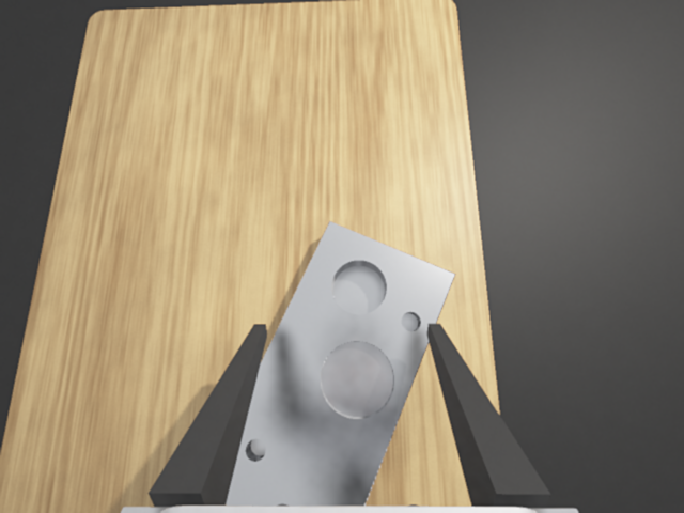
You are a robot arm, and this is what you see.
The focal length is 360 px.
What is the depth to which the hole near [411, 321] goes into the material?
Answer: 1.0 centimetres
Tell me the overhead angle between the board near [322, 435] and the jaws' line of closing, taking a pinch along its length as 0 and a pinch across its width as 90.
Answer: 65°
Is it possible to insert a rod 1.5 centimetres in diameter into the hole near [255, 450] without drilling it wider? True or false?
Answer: False
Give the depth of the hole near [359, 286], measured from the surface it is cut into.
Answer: 1.6 centimetres
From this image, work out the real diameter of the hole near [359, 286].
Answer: 3.2 centimetres
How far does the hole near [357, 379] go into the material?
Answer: 0.6 centimetres
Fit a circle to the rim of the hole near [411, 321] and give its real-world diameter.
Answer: 1.1 centimetres
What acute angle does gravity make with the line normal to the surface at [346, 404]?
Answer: 0°
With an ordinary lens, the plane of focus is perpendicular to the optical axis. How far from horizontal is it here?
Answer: 14°
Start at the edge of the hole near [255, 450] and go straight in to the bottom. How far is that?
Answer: 1.0 centimetres
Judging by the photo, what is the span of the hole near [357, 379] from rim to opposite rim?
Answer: 4.1 centimetres
